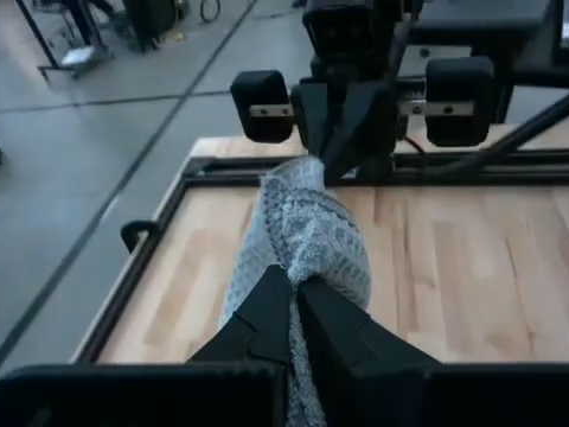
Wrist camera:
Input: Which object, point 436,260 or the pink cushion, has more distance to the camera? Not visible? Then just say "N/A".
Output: N/A
Input: Answer this for the image: point 108,114 closer to the camera than point 413,301? (yes/no)
Output: No.
Input: What's the z-distance of the towel from the camera (feet)? Not visible? Then just say "N/A".
Output: 0.3
Input: Calculate the distance from point 49,37 to point 149,147. Use feet.
Output: 10.6
